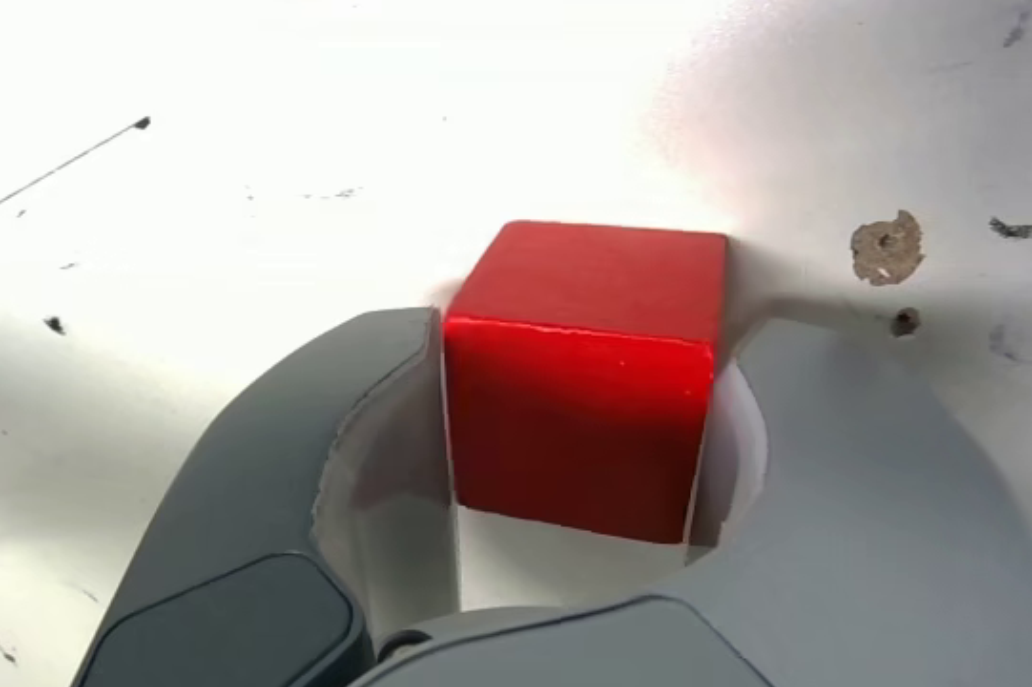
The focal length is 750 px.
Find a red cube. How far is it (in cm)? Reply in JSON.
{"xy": [580, 331], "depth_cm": 10.7}
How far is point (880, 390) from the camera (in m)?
0.09
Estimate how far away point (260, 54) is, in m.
0.14
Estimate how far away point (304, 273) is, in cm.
16.8
